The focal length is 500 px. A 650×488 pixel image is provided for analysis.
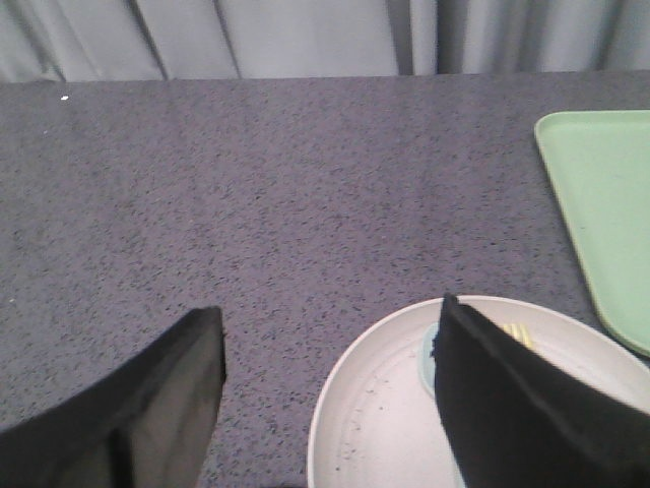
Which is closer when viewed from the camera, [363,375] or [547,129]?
[363,375]

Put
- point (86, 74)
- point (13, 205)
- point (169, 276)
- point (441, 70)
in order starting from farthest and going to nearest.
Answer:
point (86, 74)
point (441, 70)
point (13, 205)
point (169, 276)

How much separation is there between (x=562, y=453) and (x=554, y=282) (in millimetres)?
313

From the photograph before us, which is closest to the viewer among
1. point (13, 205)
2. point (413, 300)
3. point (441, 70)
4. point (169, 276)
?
point (413, 300)

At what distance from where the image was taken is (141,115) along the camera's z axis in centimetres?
56.8

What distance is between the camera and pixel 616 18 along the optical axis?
1.777 ft

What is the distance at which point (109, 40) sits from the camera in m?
0.589

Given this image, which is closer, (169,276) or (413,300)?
(413,300)

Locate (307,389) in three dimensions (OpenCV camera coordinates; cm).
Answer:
(-1.2, 10.5, 31.3)

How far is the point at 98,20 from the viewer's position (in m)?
0.572

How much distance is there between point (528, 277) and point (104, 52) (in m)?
0.535

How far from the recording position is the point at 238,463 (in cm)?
28.4

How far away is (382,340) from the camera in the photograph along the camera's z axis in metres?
0.311

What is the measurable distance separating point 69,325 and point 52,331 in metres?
0.012

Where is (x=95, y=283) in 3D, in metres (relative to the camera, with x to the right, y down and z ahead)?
(-0.179, 0.048, 0.389)

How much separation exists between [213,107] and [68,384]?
33.9 centimetres

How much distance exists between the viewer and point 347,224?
0.413m

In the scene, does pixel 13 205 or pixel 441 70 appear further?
pixel 441 70

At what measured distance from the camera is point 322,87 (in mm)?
579

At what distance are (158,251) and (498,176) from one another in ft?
0.974

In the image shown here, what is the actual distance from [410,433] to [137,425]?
24.7 centimetres

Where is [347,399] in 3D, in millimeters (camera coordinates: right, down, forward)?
(13, 104, 294)

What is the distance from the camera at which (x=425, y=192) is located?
1.420ft
